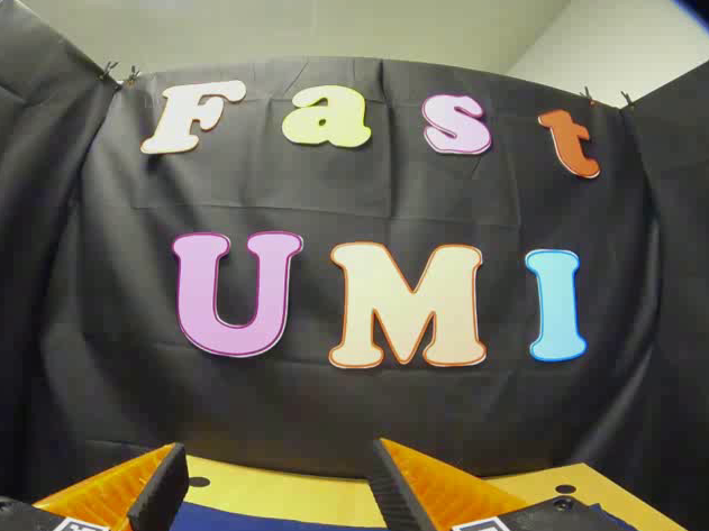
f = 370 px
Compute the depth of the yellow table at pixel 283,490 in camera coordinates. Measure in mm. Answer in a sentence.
Along the camera's viewing axis, the yellow table at pixel 283,490 is 608 millimeters out.
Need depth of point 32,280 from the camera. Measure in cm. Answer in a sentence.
Point 32,280 is at a depth of 65.5 centimeters.
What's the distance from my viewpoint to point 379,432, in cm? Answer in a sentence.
The distance between the lens and point 379,432 is 68.9 centimeters.
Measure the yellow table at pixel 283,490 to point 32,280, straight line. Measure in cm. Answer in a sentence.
The distance separating the yellow table at pixel 283,490 and point 32,280 is roughly 86.8 centimeters.
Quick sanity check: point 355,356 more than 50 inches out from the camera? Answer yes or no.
No
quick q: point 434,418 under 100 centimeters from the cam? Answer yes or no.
Yes
